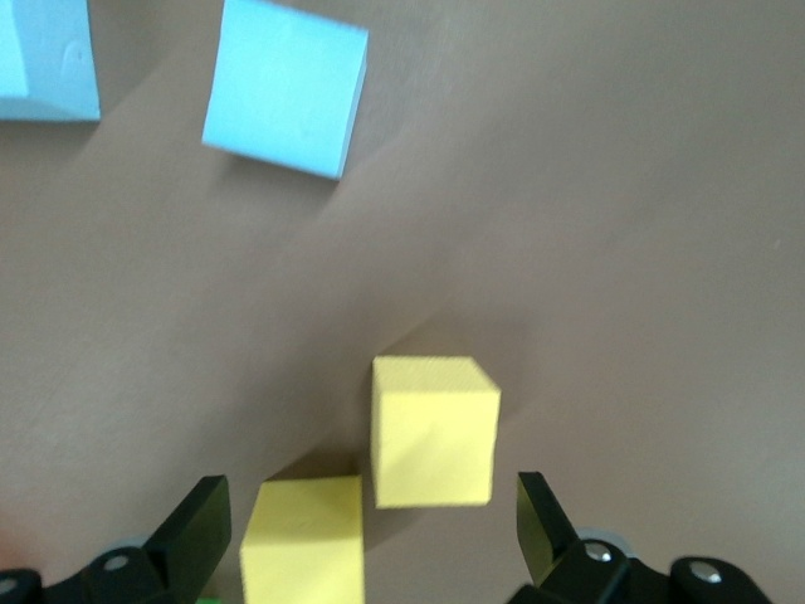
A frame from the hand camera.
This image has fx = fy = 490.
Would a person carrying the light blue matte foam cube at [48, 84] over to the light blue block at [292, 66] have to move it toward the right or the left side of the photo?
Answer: Right
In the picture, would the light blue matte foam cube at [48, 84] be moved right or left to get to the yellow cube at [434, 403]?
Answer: Right
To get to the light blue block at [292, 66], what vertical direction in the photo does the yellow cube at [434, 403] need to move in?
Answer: Up
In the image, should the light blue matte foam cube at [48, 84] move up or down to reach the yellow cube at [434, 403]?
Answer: Down
